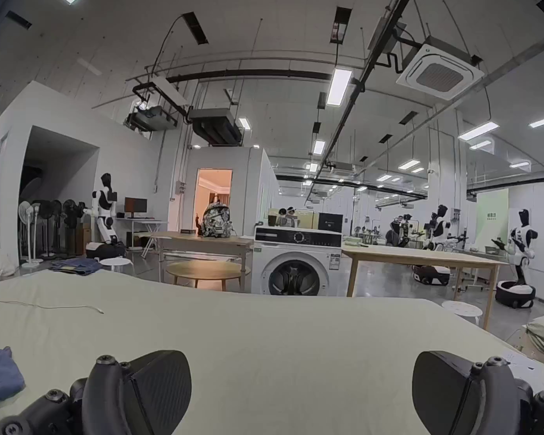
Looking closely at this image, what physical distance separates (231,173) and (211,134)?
53.93 inches

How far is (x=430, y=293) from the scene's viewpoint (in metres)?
2.888

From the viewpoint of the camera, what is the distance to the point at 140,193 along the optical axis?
557.6cm

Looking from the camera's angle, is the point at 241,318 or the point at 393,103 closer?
the point at 241,318

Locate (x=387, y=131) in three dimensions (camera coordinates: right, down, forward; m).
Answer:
(4.599, -3.715, 7.982)

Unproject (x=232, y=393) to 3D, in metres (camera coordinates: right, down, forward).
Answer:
(-0.084, 0.314, 0.315)

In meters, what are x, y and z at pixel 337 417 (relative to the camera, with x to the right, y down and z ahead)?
(0.099, 0.327, 0.251)

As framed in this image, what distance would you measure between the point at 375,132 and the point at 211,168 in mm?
6631

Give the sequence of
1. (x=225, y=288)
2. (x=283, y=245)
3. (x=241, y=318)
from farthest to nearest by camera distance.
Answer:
(x=225, y=288) > (x=283, y=245) > (x=241, y=318)

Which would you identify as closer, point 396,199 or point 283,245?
point 283,245

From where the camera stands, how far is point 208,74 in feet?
12.471

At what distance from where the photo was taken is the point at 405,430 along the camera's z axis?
190 millimetres

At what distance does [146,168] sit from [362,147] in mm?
8131

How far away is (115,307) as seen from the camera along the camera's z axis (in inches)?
23.44

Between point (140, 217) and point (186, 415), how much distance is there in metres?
6.202

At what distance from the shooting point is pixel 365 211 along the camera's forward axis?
777.5cm

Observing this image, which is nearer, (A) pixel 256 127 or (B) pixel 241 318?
(B) pixel 241 318

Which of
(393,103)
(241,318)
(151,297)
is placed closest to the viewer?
(241,318)

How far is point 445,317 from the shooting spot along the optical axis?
629 millimetres

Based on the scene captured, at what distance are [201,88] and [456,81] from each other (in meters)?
6.620

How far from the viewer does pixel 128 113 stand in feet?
16.127

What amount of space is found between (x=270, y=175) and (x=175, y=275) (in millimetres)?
6857

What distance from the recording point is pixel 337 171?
8211mm
